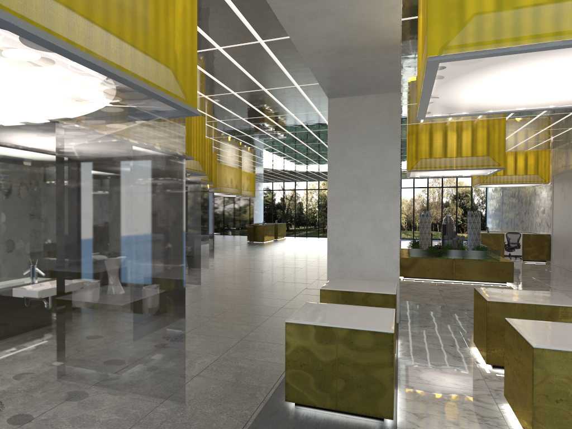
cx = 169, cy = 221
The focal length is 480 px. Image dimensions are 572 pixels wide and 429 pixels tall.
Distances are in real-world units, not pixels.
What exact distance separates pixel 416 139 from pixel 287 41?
36.3 feet

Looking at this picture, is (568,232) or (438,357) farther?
(568,232)

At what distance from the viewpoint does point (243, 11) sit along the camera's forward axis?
7904mm

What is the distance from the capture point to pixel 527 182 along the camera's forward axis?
25257mm

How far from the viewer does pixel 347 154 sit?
11535 mm

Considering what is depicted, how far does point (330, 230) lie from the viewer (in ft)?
38.5

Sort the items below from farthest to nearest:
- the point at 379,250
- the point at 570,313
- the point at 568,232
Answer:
the point at 568,232, the point at 379,250, the point at 570,313

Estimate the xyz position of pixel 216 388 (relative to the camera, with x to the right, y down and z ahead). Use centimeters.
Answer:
(66, 243, 694)

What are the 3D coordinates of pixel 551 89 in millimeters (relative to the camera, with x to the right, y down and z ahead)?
(4884, -1692, 6106)

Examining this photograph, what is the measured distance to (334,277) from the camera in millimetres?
11707

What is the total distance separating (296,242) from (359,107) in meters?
30.6

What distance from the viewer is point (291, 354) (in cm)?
617

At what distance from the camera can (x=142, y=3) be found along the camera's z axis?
5000 millimetres

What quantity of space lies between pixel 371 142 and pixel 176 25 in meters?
7.28

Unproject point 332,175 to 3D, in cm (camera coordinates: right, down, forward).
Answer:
(397, -114, 1169)

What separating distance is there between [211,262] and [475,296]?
1577 cm

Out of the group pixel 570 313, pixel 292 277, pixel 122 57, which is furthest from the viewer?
pixel 292 277

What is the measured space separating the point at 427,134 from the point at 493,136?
2061mm

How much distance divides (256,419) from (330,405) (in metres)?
0.95

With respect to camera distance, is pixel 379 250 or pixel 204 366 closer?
pixel 204 366

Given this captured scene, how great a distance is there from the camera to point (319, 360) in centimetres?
603

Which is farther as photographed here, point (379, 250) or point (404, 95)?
point (404, 95)

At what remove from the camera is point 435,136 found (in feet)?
57.7
